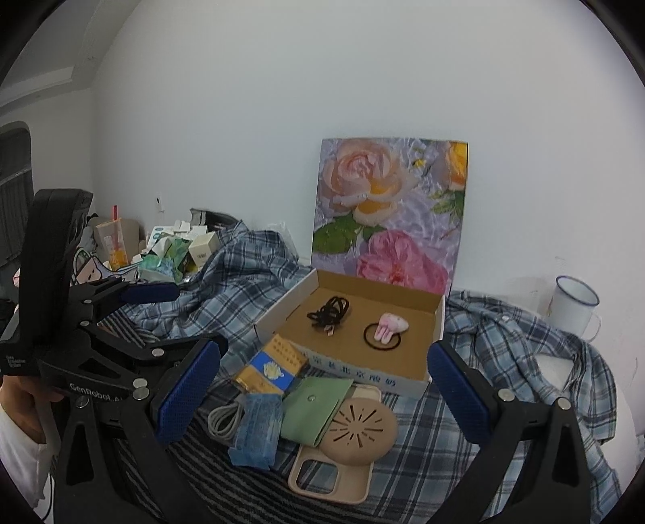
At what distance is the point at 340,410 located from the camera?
224 millimetres

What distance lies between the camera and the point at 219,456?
0.581 feet

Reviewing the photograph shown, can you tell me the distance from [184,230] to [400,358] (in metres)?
0.603

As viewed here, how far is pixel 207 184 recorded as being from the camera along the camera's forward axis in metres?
0.718

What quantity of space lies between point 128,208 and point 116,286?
4.907ft

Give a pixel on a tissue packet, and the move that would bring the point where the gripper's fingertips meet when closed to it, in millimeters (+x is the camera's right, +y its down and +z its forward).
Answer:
(177, 250), offset (-335, -80, 374)

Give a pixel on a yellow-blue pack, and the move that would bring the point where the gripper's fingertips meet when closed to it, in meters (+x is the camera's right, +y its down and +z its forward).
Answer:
(270, 369), offset (-0.060, 0.078, 0.135)

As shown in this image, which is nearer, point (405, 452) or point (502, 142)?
point (405, 452)

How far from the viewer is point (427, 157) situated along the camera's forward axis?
1.237 ft

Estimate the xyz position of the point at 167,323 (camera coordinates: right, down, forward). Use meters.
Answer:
(-0.265, 0.092, 0.357)

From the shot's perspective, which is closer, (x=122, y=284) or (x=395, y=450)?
(x=122, y=284)

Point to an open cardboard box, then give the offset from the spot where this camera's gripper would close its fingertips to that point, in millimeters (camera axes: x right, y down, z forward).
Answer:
(282, 306), offset (-63, 23, 256)

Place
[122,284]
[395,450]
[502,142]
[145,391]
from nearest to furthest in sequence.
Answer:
[145,391], [122,284], [395,450], [502,142]

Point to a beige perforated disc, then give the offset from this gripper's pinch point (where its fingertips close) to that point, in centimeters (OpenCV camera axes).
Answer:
[357, 431], offset (3.2, 11.9, 7.0)

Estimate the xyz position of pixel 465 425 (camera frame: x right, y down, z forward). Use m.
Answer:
(0.052, 0.056, 0.065)

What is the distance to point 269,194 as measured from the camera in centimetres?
61.3

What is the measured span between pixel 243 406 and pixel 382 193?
0.405 m

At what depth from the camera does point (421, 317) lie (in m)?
0.380

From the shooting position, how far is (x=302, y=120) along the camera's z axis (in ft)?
1.600

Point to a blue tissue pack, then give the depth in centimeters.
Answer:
(258, 427), 18.5 centimeters

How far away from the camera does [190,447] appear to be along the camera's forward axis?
0.175 m

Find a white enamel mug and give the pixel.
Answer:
(575,306)

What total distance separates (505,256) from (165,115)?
1.199 meters
